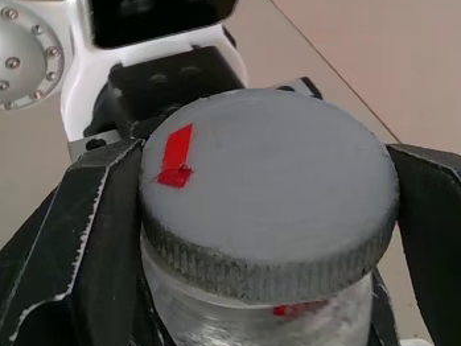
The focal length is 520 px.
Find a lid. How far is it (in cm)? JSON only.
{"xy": [271, 189], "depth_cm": 8.9}
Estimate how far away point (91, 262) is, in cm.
6.5
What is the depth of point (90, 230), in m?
0.067
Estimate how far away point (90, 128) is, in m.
0.164
